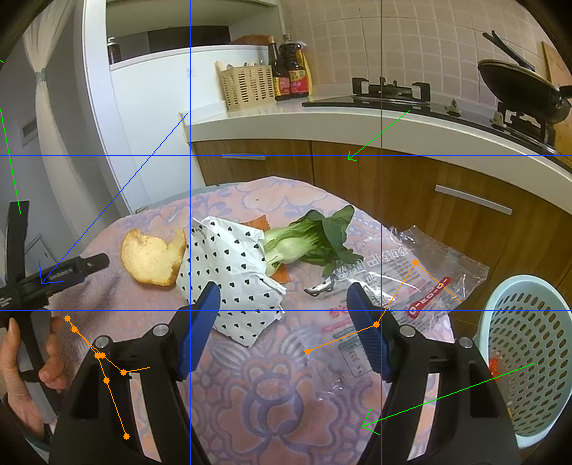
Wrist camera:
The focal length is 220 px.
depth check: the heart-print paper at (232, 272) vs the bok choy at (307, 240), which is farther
bok choy
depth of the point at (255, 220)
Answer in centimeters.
22.5
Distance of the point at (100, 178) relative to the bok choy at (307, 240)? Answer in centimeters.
87.2
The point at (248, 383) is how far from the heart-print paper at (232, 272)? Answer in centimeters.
8.4
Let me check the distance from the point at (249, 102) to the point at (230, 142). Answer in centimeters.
23.2
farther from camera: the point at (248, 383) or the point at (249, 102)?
point at (249, 102)
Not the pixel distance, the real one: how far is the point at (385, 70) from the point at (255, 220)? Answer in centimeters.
82.0
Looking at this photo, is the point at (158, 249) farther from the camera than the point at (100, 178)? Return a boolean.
false
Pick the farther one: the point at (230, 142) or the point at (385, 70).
point at (385, 70)
